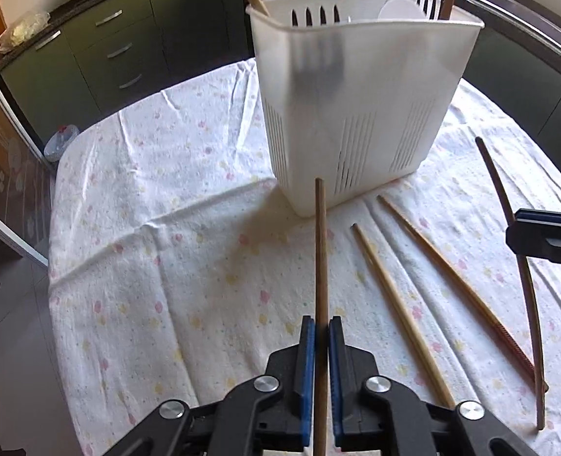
<question>How much greater is the camera distance to the surface at (x=211, y=221) than to the surface at (x=178, y=418)?</question>
<answer>18.6 centimetres</answer>
<question>How much further away from here is the surface at (x=495, y=89) than the surface at (x=452, y=396)?</question>
<answer>35.0 centimetres</answer>
<question>Report the depth value at the surface at (x=244, y=310).</question>
<answer>20.8 centimetres</answer>
<question>Estimate the camera's range to the surface at (x=368, y=289).</question>
<answer>20.8 centimetres</answer>
<question>Estimate the camera's range to the surface at (x=335, y=186).</question>
<answer>21.8 centimetres</answer>
